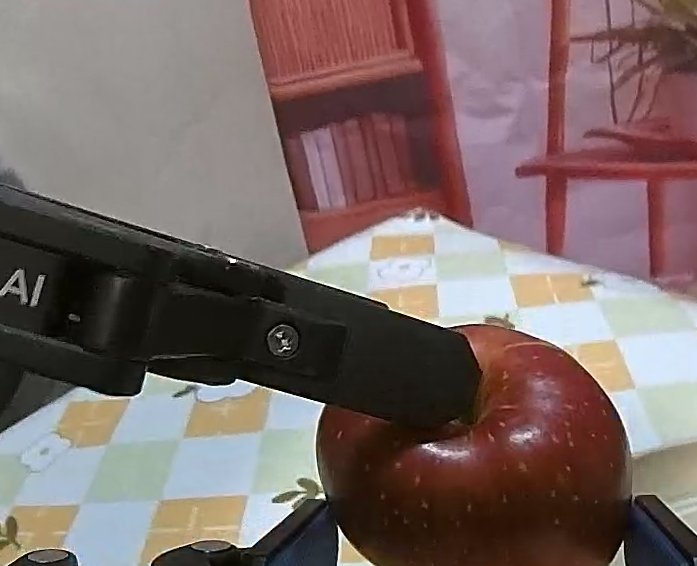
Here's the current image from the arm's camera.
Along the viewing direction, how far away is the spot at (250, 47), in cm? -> 116.3 cm
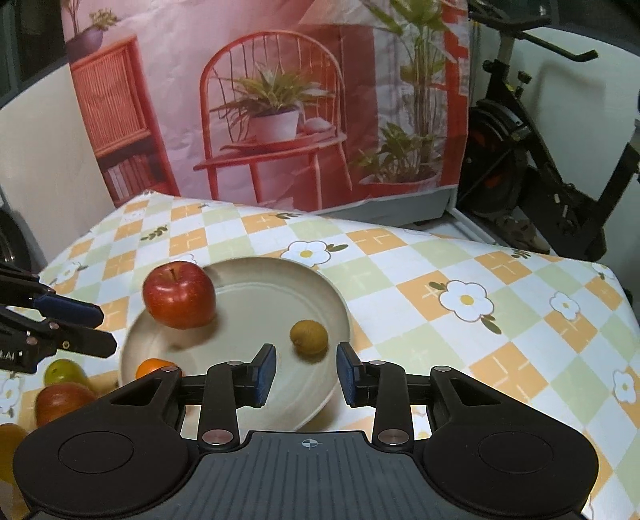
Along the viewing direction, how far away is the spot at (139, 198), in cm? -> 57.4 cm
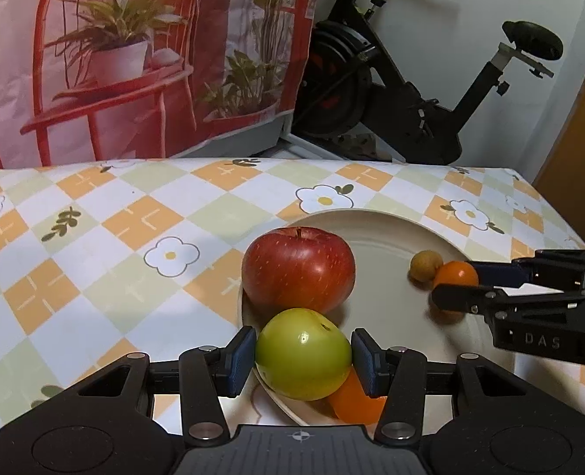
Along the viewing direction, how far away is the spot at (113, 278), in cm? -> 21.9 cm
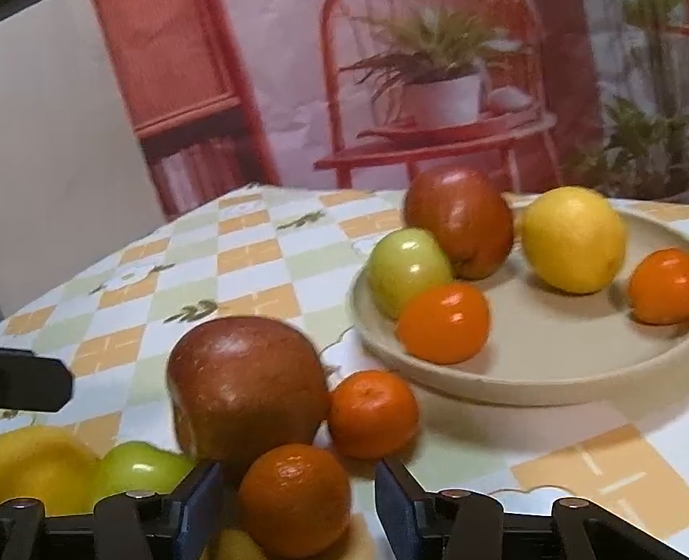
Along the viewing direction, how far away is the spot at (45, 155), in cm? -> 112.1 cm
